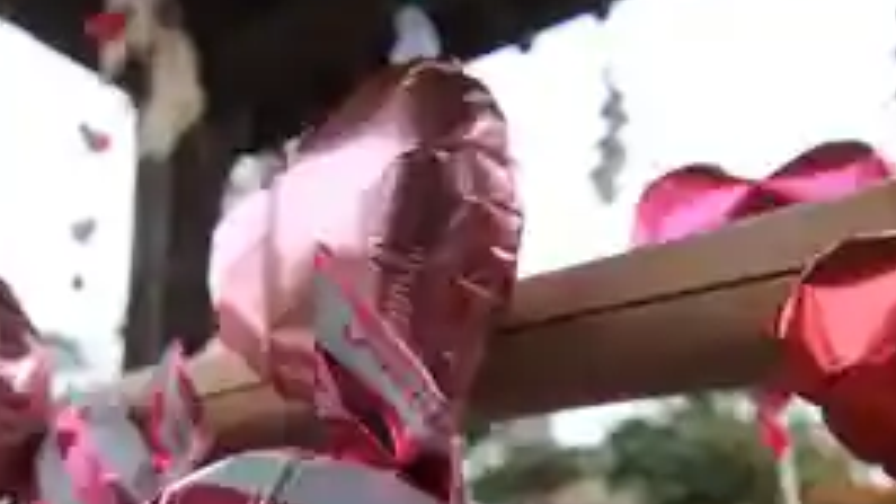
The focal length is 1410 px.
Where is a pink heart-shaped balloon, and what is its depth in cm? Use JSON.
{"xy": [752, 197], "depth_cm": 82.3}
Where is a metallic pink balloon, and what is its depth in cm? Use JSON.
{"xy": [380, 218], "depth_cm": 67.5}
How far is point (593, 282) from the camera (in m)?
0.772
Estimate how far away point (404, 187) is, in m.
0.671
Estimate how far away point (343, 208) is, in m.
0.696
